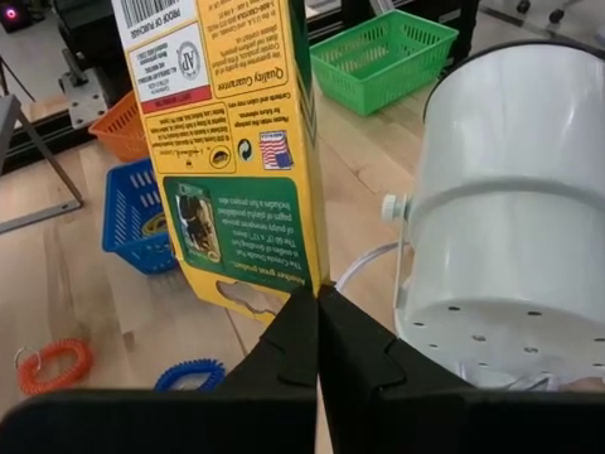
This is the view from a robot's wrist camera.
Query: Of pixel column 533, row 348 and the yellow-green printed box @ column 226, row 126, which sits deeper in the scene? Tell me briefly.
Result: Farther: pixel column 533, row 348
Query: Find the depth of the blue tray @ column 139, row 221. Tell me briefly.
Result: 40.9 centimeters from the camera.
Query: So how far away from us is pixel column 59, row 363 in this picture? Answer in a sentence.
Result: It's about 31.8 centimeters away.
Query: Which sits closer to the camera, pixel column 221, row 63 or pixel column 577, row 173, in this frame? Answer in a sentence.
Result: Pixel column 221, row 63 is closest.
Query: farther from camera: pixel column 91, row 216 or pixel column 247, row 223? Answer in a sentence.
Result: That's pixel column 91, row 216.
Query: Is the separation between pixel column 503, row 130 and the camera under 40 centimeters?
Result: Yes.
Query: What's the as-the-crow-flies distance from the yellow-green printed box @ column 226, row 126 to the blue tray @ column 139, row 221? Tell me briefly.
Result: 34.3 centimeters
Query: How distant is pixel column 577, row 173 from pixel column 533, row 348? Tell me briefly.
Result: Estimated: 7.8 centimeters.
